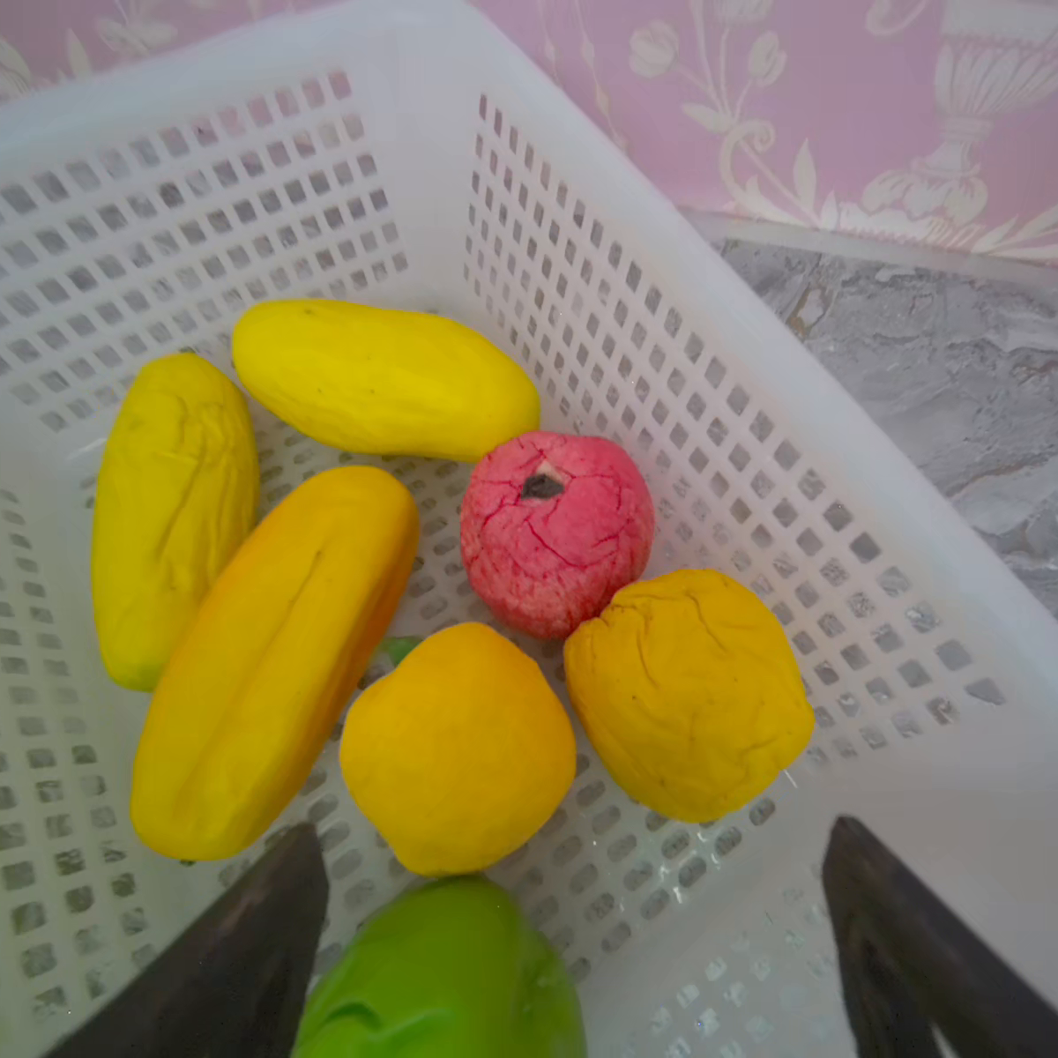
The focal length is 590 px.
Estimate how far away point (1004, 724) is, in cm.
14.0
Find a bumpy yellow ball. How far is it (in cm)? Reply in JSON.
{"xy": [690, 689], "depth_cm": 15.9}
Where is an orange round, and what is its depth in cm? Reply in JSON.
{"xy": [457, 747], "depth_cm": 15.9}
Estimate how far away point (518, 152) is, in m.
0.21
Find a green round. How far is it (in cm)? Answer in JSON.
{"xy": [443, 972], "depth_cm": 13.6}
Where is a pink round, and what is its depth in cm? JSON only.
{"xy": [558, 535], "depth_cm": 18.2}
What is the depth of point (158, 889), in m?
0.19
